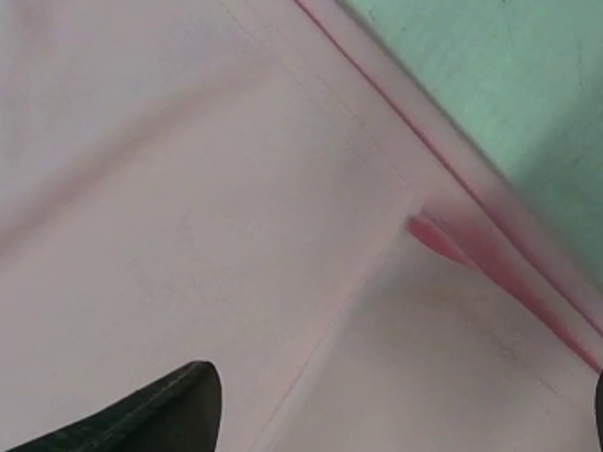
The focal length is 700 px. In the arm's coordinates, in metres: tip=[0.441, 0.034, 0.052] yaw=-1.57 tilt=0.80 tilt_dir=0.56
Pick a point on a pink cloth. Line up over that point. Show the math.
Pink cloth: pixel (192, 169)
Spot straight below the gripper: (473, 322)
Error right in the image ≈ -0.096 m
Error up in the image ≈ 0.037 m
Image right, in the arm's axes = (cos(yaw), sin(yaw)) = (cos(-1.57), sin(-1.57)) = (0.001, -1.000)
Image up, in the arm's axes = (-sin(yaw), cos(yaw)) = (1.000, 0.001)
Move = error right × image right + error up × image up = -0.096 × (0.001, -1.000) + 0.037 × (1.000, 0.001) = (0.037, 0.096) m
Goal = tip + move = (0.441, 0.034) + (0.037, 0.096) = (0.478, 0.130) m
Length of the move = √(0.037² + 0.096²) = 0.103 m
Lined up already (within 0.02 m)? 0.103 ≥ 0.02, so no
